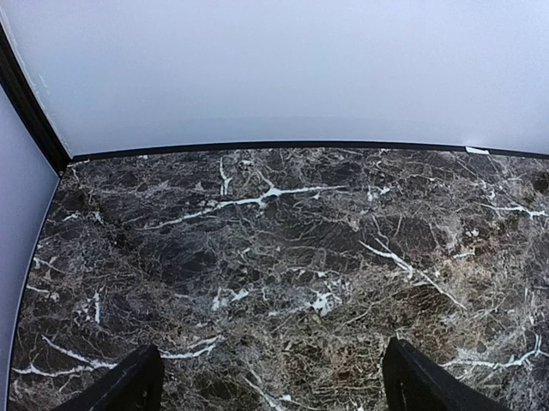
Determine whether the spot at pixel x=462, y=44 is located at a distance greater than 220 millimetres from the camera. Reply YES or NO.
YES
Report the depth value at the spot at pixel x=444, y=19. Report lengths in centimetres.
Approximately 29.8 centimetres
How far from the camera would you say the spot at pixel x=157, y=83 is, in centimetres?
Approximately 37.5 centimetres
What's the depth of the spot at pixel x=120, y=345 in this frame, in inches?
Approximately 10.9 inches
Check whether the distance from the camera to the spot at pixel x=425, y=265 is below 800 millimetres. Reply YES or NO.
YES
